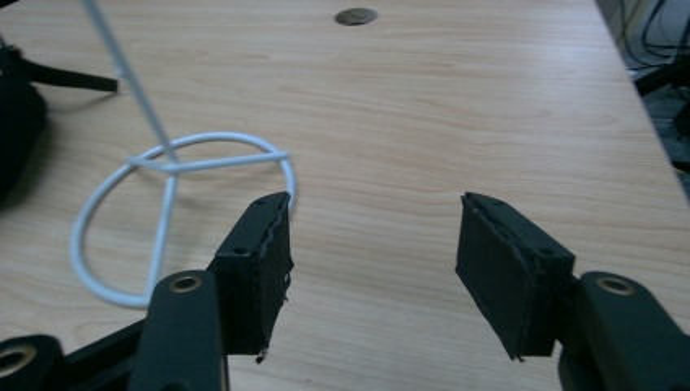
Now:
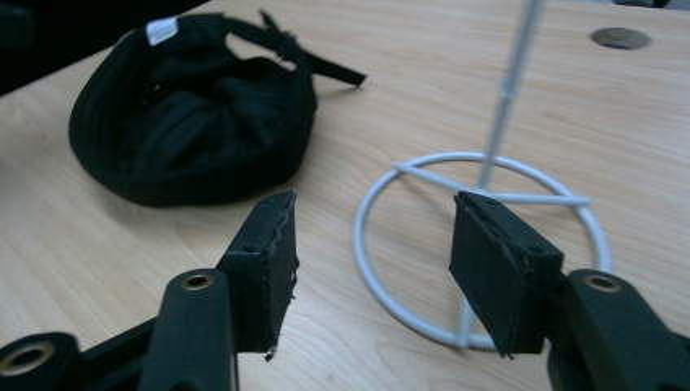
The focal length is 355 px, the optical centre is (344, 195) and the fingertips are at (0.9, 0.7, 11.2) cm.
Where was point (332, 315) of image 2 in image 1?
[36, 313]
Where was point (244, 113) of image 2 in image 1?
out of view
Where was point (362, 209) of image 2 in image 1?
[87, 206]
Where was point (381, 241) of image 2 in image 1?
[104, 233]
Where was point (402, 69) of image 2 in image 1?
[164, 69]
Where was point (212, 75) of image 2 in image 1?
out of view
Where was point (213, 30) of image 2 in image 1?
out of view
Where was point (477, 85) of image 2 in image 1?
[229, 73]
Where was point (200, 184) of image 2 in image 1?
out of view
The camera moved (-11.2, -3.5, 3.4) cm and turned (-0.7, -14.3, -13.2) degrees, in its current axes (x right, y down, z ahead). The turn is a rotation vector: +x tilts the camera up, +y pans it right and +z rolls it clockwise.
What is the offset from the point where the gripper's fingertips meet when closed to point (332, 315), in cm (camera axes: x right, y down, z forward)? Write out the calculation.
Match in image 1: (36, 313)
Lens distortion: small
Corrected for the turn = (36, 313) rotated by (0.7, 14.3, 13.2) degrees = (152, 237)
Disparity in x = 152 - 332 = -180 px
Pixels from centre = 152 - 344 = -192 px
Depth = (focal length · move right - pixels from centre · move ahead) / disparity = (355 · (-11.2) - (-192) · 3.4) / (-180) = (-3976 - (-652.8)) / (-180) = -3323.2 / (-180) = 18.5 cm
Right of the camera = (x - centre x) · depth / focal length = (332 - 344) · 18.5 / 355 = -0.6 cm
Down from the camera = (y - centre y) · depth / focal length = (315 - 195) · 18.5 / 355 = 6.3 cm
Offset = (right, down, depth) - fingertips = (-0.6, 6.3, 18.5) - (0.9, 0.7, 11.2) = (-1.5, 5.6, 7.3) cm
Between the fingers? no
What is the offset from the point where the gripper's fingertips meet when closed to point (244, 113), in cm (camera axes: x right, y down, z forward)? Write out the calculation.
Match in image 1: out of view, so can't triangulate
Depth ≈ 26.7 cm
Right of the camera = (x - centre x) · depth / focal length = (244 - 344) · 26.7 / 355 = -7.5 cm
Down from the camera = (y - centre y) · depth / focal length = (113 - 195) · 26.7 / 355 = -6.2 cm
Offset = (right, down, depth) - fingertips = (-7.5, -6.2, 26.7) - (0.9, 0.7, 11.2) = (-8.4, -6.9, 15.5) cm
Between the fingers? no
